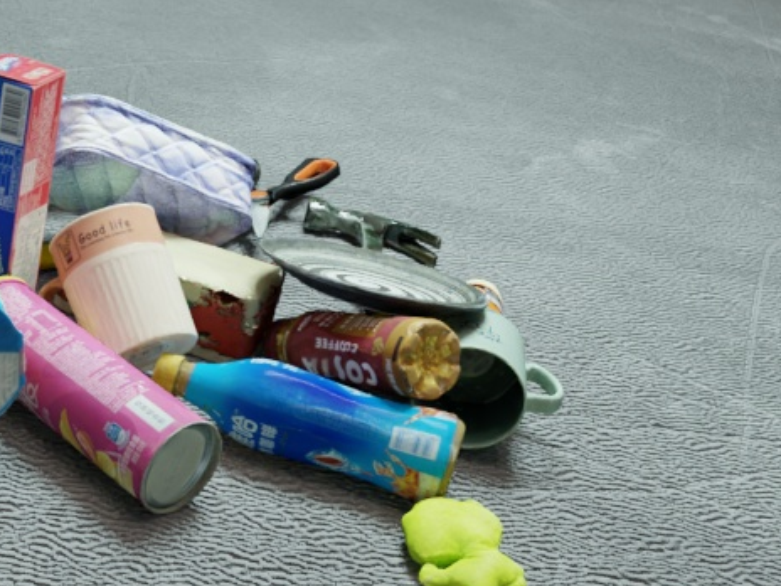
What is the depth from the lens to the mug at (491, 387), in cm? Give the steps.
Opposite edges: (482, 314), (558, 408)
Actual span parallel to the image plane ≈ 9.2 cm
Span in the image = √((558 − 482)² + (408 − 314)²) = 121 px
Focal length ≈ 1540 px
Depth = focal length × actual span / span in the image = 1540 × 9.2 / 121 = 117.1 cm
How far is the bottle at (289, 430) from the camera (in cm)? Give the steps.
Opposite edges: (153, 371), (456, 462)
Actual span parallel to the image plane ≈ 22.1 cm
Span in the image = √((456 − 153)² + (462 − 371)²) = 316 px
Depth = focal length × actual span / span in the image = 1540 × 22.1 / 316 = 107.7 cm
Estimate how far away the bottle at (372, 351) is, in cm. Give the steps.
Opposite edges: (262, 344), (460, 364)
Actual span parallel to the image plane ≈ 14.6 cm
Span in the image = √((460 − 262)² + (364 − 344)²) = 199 px
Depth = focal length × actual span / span in the image = 1540 × 14.6 / 199 = 113.0 cm
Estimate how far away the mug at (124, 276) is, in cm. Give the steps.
Opposite edges: (95, 210), (151, 369)
Actual span parallel to the image plane ≈ 12.5 cm
Span in the image = √((151 − 95)² + (369 − 210)²) = 169 px
Depth = focal length × actual span / span in the image = 1540 × 12.5 / 169 = 113.9 cm
